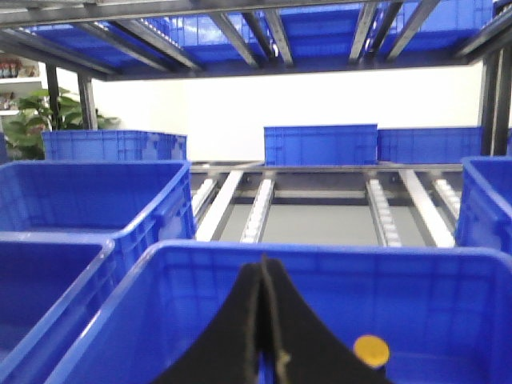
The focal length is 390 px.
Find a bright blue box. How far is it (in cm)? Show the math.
Position in the image: (321, 144)
Edge pixels: (265, 146), (376, 144)
Span in the image = sqrt((376 - 265)**2 + (146 - 144)**2) = 111 px
True span ~ 41.7 cm
Distance = focal length * true span / span in the image = 390 * 41.7 / 111 = 146.5 cm
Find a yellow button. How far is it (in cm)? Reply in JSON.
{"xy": [370, 348], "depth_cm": 43.8}
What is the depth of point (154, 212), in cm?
63.5
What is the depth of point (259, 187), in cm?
114.4
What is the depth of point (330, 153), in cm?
150.1
